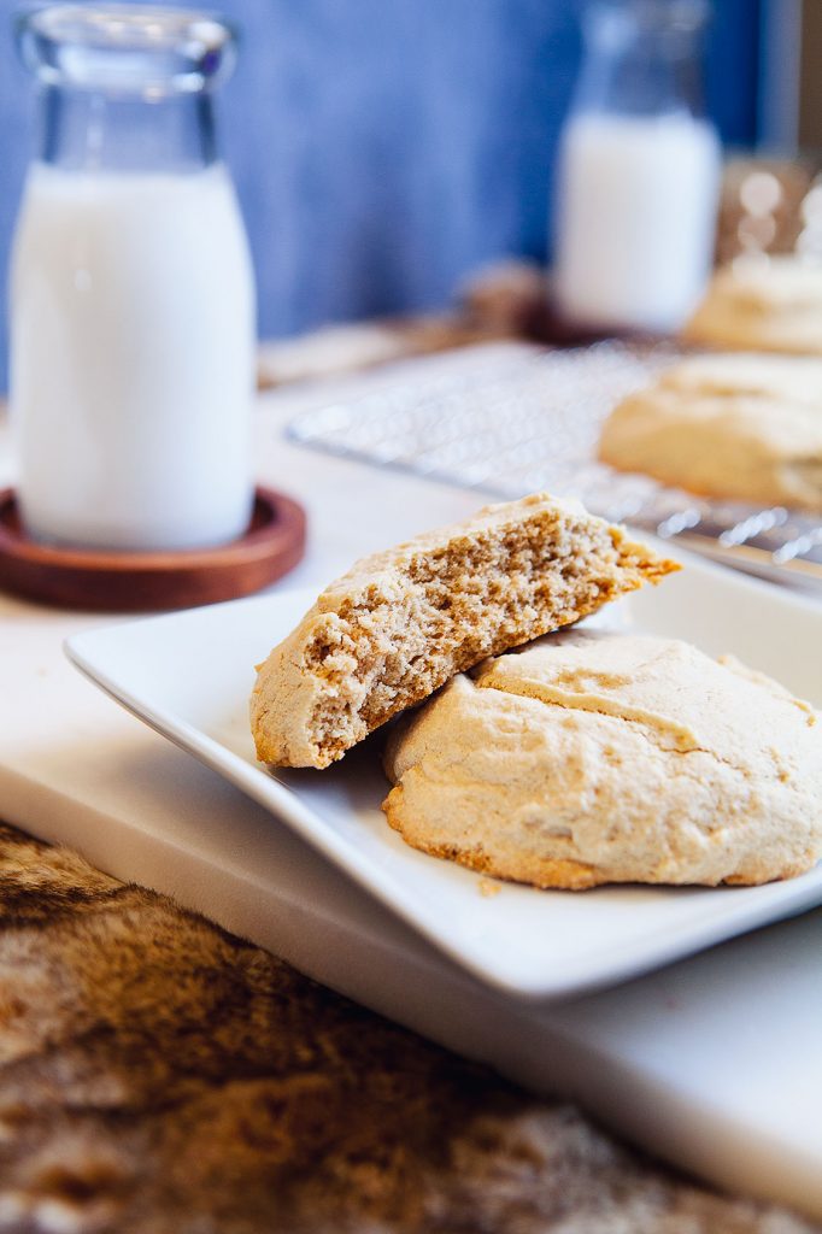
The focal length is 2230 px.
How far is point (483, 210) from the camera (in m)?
1.015
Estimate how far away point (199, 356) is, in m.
0.534
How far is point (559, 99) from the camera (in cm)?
105.5
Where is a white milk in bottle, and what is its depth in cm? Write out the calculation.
Location: (634, 218)
Opposite edges: (622, 327), (647, 117)
Size in the image = sqrt((647 - 622)^2 + (327 - 117)^2) = 211 px
Actual size ≈ 8.7 cm
Depth = focal length * actual size / size in the image = 2230 * 8.7 / 211 = 91.9 cm
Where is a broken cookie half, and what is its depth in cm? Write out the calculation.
Location: (435, 620)
Opposite edges: (254, 716), (617, 527)
Size in the image = sqrt((617 - 254)^2 + (716 - 527)^2) = 409 px
Actual size ≈ 7.7 cm
Depth = focal length * actual size / size in the image = 2230 * 7.7 / 409 = 42.0 cm
